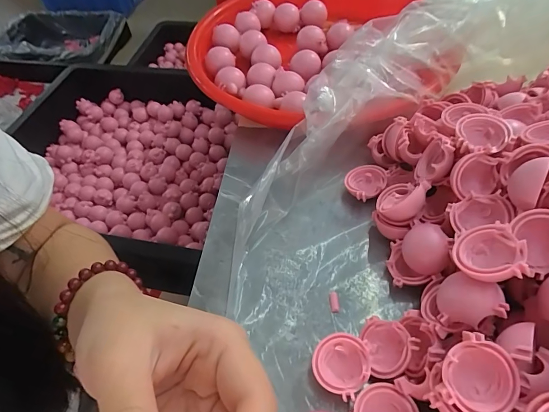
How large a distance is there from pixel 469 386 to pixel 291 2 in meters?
0.388

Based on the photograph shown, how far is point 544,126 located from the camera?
0.707 ft

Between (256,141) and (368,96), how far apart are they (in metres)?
0.107

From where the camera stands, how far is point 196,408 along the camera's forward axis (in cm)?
16.0

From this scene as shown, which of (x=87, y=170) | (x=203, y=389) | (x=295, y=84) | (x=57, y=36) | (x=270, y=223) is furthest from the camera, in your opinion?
(x=57, y=36)

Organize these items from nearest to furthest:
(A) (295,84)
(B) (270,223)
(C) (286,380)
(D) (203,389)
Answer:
(D) (203,389)
(C) (286,380)
(B) (270,223)
(A) (295,84)

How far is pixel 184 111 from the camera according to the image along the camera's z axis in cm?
69.1

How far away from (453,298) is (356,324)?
5.9 cm

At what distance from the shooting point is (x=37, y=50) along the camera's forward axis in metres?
1.563

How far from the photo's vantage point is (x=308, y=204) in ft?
0.889

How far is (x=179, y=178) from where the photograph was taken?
0.633 m

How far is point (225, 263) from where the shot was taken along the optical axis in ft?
0.802

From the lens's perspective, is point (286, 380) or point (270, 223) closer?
point (286, 380)

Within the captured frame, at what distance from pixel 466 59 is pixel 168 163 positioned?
479 mm

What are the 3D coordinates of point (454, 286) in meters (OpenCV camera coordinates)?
(0.086, 0.039, 0.176)

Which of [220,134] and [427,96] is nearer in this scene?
[427,96]

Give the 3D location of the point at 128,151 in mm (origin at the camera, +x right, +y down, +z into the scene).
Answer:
(-262, -98, 662)

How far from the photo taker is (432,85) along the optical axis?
298 mm

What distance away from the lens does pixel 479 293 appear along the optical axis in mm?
169

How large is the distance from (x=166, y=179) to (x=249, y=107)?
14.27 inches

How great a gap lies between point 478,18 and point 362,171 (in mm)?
161

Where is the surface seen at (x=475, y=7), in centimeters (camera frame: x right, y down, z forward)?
(16.2, -16.0, 29.6)
